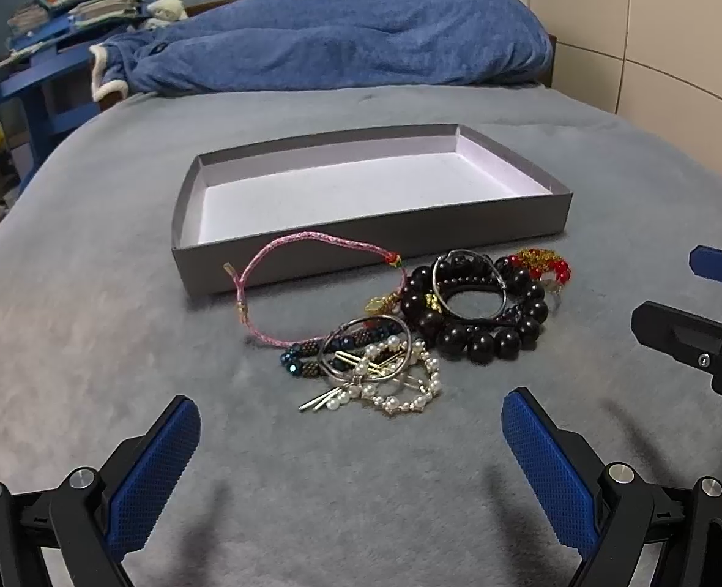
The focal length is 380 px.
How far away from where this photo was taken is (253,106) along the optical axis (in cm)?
67.7

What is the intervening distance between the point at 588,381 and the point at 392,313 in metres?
0.112

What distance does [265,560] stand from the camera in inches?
4.05

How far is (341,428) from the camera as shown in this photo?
0.152 m

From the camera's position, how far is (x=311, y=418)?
15.6cm

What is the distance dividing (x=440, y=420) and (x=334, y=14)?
4.056 feet

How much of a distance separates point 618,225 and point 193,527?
15.48 inches

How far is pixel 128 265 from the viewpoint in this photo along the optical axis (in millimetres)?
253

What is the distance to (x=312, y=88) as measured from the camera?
3.004 ft

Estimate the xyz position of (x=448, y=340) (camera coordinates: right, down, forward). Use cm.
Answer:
(4.3, 2.3, 18.0)

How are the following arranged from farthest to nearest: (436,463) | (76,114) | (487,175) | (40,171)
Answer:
(76,114) > (40,171) > (487,175) > (436,463)

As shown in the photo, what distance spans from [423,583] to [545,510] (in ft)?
0.175

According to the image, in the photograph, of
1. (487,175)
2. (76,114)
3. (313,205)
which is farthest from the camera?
(76,114)

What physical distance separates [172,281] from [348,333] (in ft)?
0.437

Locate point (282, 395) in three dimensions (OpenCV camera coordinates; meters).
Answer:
(-0.036, 0.047, 0.166)

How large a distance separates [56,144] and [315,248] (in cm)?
200.1

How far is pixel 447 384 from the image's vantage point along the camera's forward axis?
169 millimetres

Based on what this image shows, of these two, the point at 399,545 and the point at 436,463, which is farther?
the point at 436,463

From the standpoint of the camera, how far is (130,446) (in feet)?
0.251

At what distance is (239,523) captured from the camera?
115 mm

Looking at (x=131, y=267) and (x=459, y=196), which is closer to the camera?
(x=131, y=267)

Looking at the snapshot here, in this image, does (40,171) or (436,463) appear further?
(40,171)

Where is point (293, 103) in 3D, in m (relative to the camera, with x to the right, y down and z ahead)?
(-0.135, -0.384, 0.684)
